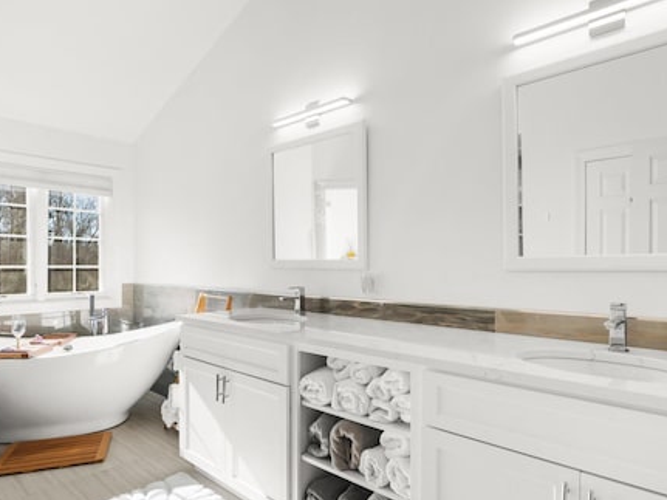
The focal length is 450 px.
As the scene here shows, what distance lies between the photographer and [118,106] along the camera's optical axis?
3739 mm

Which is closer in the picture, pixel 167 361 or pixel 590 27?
pixel 590 27

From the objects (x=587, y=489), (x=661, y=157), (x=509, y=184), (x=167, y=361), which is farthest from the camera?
(x=167, y=361)

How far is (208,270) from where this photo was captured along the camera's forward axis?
3322mm

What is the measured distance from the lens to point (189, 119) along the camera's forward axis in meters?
3.55

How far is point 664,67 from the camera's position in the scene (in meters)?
1.54

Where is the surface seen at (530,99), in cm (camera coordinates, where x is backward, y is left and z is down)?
(-182, -76, -58)

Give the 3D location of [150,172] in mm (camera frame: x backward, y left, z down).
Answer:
(-4019, 1662, -693)

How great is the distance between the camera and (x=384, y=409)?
1617mm

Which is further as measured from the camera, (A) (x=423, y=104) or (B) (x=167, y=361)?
(B) (x=167, y=361)

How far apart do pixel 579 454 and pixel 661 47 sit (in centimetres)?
131

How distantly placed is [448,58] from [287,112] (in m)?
1.08

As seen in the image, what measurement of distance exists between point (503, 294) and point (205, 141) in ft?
8.13

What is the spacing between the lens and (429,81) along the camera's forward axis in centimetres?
213

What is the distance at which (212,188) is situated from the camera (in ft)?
10.9

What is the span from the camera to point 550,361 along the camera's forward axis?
1.50m

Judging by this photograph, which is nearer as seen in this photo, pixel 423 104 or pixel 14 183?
pixel 423 104

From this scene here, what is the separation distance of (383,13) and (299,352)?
1.71m

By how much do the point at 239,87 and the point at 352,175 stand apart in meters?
1.27

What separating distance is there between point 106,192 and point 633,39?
13.0ft

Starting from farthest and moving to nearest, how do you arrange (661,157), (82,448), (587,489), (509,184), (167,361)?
(167,361), (82,448), (509,184), (661,157), (587,489)

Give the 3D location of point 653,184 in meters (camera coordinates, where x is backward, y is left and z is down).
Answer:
(-1.56, -1.05, -0.21)

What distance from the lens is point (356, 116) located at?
2.43 meters
